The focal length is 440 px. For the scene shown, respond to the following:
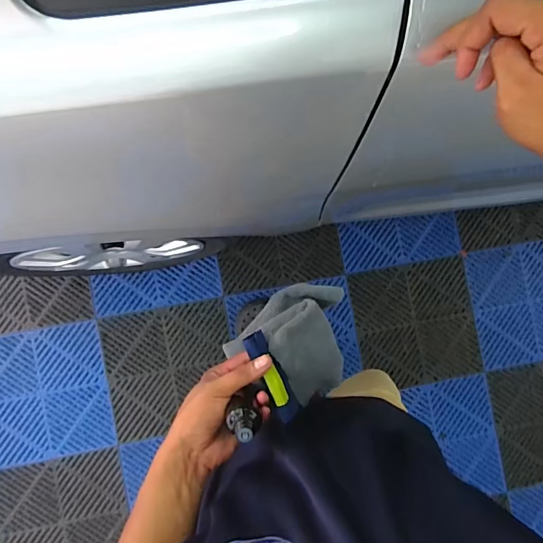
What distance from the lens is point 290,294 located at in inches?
20.09

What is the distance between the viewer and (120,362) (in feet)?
4.643

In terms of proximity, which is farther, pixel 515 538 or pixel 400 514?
pixel 400 514

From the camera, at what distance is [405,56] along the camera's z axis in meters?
0.347

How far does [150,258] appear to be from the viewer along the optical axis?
1.249m

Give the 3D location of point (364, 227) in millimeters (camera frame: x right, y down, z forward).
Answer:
(310, -146, 1445)

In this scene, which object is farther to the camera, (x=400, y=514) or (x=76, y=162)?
(x=76, y=162)

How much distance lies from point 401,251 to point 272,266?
0.434 m

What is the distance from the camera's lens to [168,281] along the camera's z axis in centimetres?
142.8

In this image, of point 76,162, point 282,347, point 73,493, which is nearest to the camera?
point 282,347

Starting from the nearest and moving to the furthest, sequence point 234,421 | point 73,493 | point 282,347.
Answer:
point 234,421 → point 282,347 → point 73,493

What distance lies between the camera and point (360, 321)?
1.431 metres

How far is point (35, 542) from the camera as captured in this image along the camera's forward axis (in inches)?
54.09

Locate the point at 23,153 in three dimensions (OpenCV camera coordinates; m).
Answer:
(-1.011, -0.479, 1.866)

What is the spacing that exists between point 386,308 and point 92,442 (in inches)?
41.03

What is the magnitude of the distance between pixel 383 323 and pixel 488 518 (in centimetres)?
118.2

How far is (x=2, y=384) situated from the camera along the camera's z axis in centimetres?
141.5

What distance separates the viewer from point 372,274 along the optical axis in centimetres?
144.2

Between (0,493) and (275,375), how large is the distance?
4.525 feet

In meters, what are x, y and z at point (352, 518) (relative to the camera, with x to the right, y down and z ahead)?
(0.057, 0.172, 0.296)

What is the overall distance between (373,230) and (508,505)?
40.37 inches

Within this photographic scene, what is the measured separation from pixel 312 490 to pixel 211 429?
13.9 cm

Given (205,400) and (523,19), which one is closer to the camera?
(523,19)
